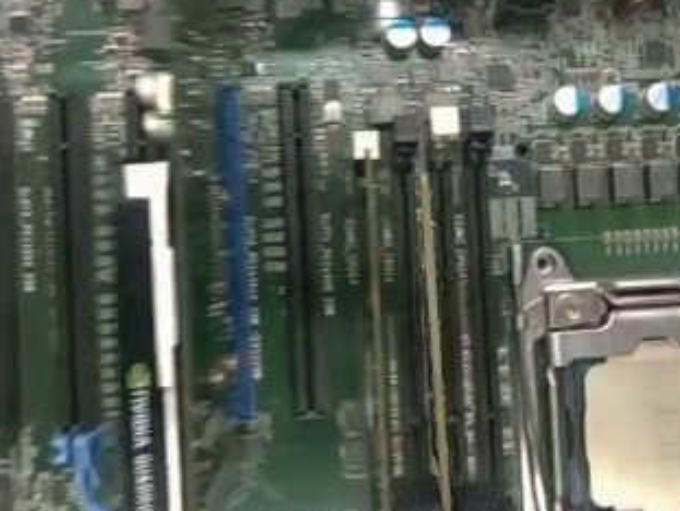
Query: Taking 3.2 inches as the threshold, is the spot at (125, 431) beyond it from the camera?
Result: yep
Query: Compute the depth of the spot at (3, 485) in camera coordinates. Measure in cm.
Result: ~24.3 centimeters
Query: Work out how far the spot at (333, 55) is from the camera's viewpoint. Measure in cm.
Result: ~24.0 centimeters
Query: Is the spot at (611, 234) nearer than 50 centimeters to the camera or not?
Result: yep
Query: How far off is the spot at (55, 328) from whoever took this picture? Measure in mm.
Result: ~241 millimeters
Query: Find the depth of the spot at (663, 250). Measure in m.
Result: ~0.240 meters
